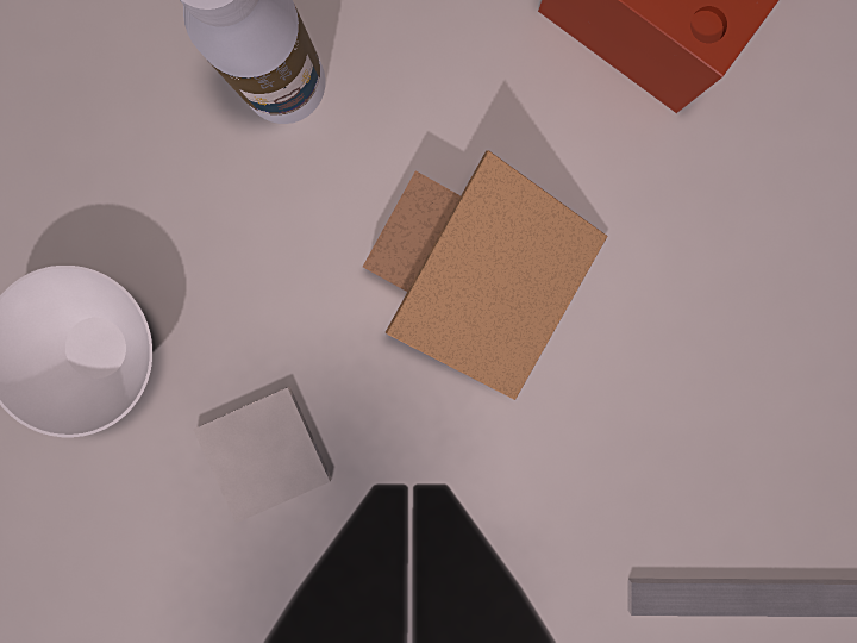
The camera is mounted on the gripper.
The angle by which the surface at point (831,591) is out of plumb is 89 deg.
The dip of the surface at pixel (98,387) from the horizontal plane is 42 deg.
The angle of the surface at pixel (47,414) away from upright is 41 deg.
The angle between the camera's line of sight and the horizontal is 88 deg.
